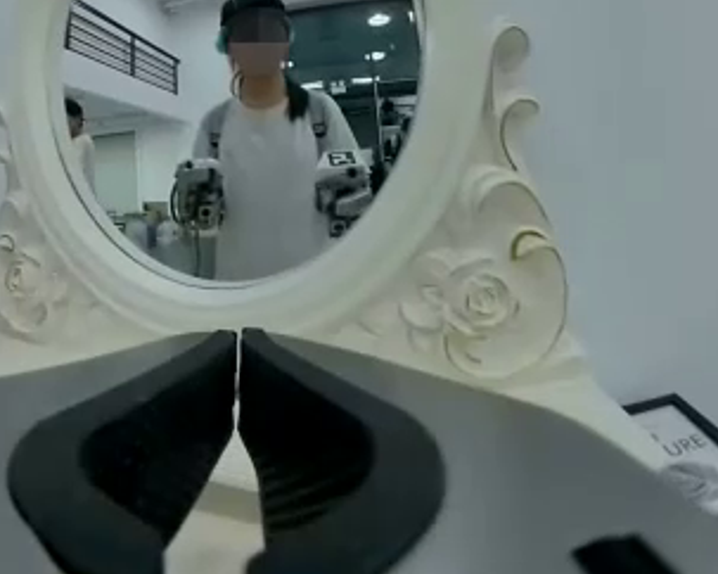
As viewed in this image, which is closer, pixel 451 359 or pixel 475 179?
pixel 475 179

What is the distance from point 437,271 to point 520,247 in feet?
0.250

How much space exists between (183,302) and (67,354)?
0.189 metres

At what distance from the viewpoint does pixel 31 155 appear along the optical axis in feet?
0.918

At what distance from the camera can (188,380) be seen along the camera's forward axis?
0.088m

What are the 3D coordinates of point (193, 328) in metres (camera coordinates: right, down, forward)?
(-0.157, 0.048, 0.335)

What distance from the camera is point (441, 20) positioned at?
10.39 inches

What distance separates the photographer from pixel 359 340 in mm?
354

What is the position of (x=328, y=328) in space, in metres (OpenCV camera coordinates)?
(-0.027, 0.038, 0.344)

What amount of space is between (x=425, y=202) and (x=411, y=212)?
0.046 ft

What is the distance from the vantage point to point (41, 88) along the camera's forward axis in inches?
10.67

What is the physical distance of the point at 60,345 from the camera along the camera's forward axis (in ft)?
1.187

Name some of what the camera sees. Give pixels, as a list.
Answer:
- mirror (233,65)

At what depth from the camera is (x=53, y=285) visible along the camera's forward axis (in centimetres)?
33.9

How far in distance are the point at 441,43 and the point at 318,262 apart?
0.733 ft

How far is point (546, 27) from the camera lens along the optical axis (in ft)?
0.870
